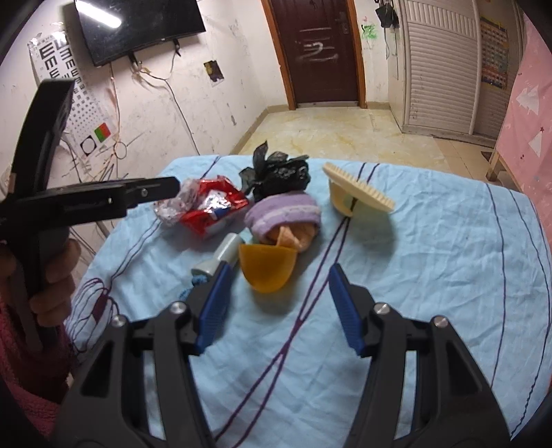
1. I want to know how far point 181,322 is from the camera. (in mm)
69 millimetres
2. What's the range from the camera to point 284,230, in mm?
150 millimetres
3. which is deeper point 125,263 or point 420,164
point 420,164
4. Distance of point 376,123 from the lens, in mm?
1753 millimetres
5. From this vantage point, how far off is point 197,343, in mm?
61 millimetres
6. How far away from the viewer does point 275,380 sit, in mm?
107 millimetres
